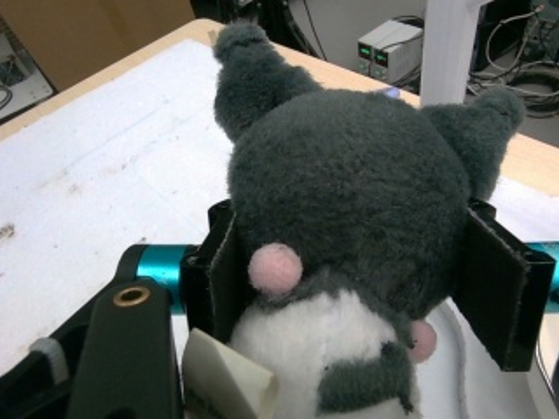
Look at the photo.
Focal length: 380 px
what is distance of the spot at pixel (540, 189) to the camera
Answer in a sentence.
The spot at pixel (540, 189) is at a depth of 12.4 inches.
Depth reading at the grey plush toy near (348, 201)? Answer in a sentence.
Judging by eye, the grey plush toy near (348, 201) is 3.0 inches from the camera.
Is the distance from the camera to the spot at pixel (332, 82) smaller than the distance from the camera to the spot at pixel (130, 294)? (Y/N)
N
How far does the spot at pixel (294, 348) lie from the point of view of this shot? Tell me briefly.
The spot at pixel (294, 348) sits 2.7 inches from the camera.
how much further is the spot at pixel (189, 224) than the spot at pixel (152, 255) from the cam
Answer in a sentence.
Subtracting the depth of the spot at pixel (152, 255) from that of the spot at pixel (189, 224) gives 10.5 inches.
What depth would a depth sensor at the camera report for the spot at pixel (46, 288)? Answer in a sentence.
The depth at the spot at pixel (46, 288) is 13.3 inches.
